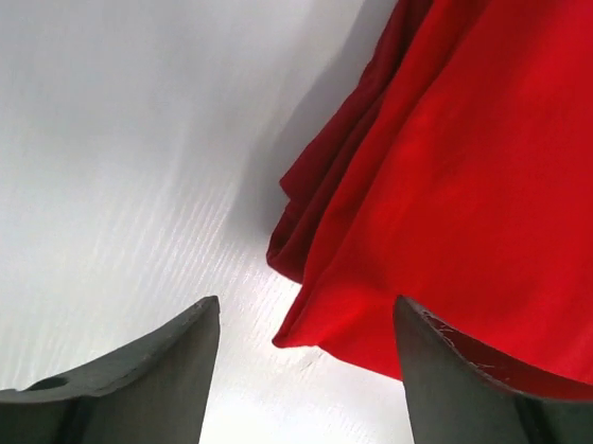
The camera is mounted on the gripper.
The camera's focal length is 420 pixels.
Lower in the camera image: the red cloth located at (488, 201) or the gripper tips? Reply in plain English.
The gripper tips are lower in the camera image.

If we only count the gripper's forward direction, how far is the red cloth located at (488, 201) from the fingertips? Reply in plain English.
I'd say 5.2 centimeters.

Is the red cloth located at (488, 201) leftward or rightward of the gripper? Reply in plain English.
Right.

